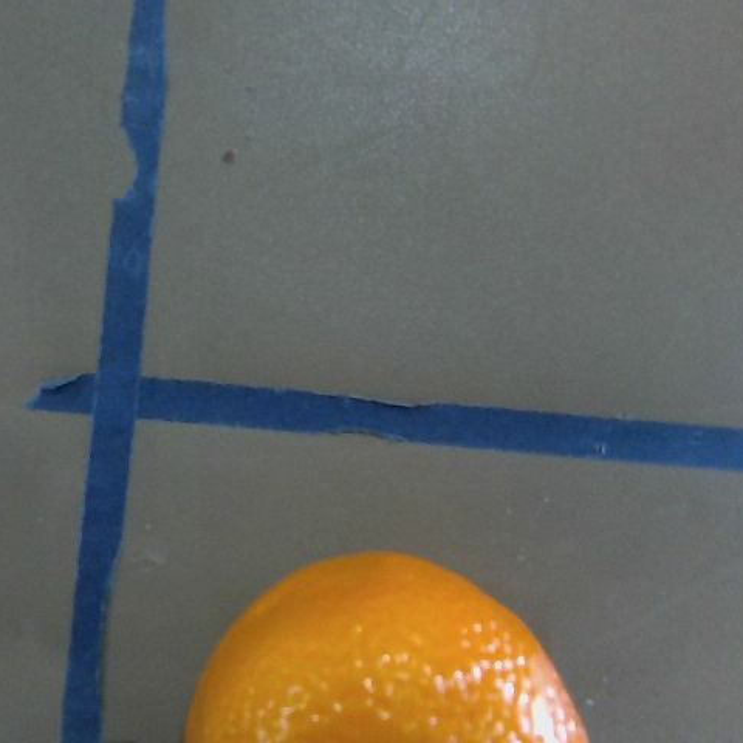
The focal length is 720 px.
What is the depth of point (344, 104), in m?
0.17
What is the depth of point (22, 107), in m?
0.17
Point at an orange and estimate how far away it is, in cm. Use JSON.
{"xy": [372, 646], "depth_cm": 12.2}
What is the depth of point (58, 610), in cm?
16.5
